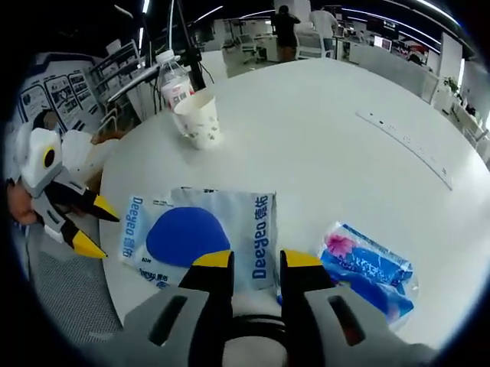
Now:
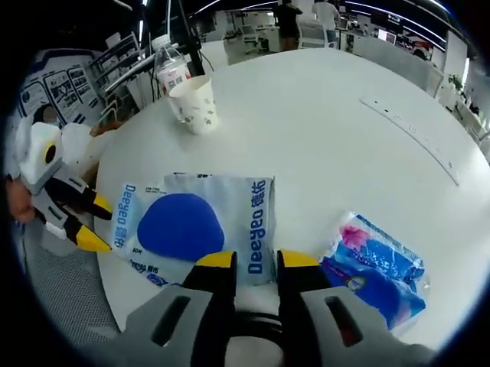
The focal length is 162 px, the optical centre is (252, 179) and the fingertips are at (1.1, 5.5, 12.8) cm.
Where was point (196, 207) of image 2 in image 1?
[203, 220]
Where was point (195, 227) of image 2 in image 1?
[203, 238]
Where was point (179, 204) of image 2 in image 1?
[186, 217]
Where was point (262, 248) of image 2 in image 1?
[265, 255]
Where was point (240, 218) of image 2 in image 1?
[245, 230]
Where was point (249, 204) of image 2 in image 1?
[253, 217]
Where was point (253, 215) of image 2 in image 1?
[256, 227]
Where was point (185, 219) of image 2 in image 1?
[193, 231]
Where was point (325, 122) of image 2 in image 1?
[322, 137]
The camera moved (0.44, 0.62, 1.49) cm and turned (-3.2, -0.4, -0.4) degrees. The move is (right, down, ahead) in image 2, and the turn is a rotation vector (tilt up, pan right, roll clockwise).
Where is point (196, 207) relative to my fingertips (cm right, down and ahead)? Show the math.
Match in image 1: (203, 220)
Lens distortion: small
With the camera's turn undone = (203, 220) rotated by (3.2, 0.4, 0.4) degrees = (205, 210)
Shift in x = 205 - 196 = 9 px, too small to triangulate
Depth by eye ~ 16.0 cm
Right of the camera ~ -5.8 cm
Down from the camera ~ 3.0 cm
From the fingertips = (right, down, depth) - fingertips = (-5.8, 3.0, 16.0) - (1.1, 5.5, 12.8) = (-6.9, -2.5, 3.2) cm
If I closed now, would that point be between the fingertips? no
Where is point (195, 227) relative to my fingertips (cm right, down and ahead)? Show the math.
Match in image 1: (203, 238)
Lens distortion: small
With the camera's turn undone = (203, 238) rotated by (3.2, 0.4, 0.4) degrees = (205, 228)
Shift in x = 205 - 195 = 10 px
Pixels from centre = 205 - 252 = -47 px
Depth = (focal length * move right - pixels from centre * move ahead) / shift = (162 * 0.44 - (-47) * 1.49) / 10 = (71.28 - (-70.03)) / 10 = 141.31 / 10 = 14.1 cm
Right of the camera ~ -5.3 cm
Down from the camera ~ 4.6 cm
From the fingertips = (right, down, depth) - fingertips = (-5.3, 4.6, 14.1) - (1.1, 5.5, 12.8) = (-6.4, -0.9, 1.3) cm
If I closed now, would that point be between the fingertips? no
